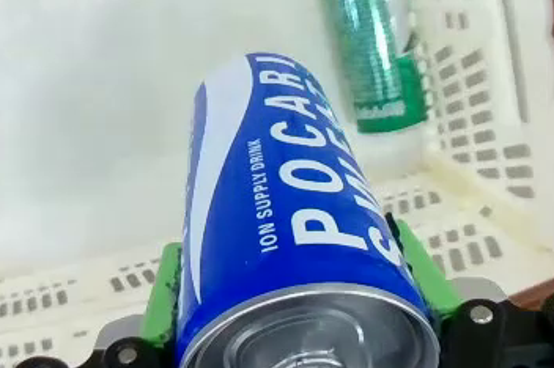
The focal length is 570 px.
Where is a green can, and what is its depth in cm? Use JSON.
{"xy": [367, 11], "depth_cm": 35.7}
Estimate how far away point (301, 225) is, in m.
0.111
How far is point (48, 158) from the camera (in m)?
0.394
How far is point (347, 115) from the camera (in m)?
0.413
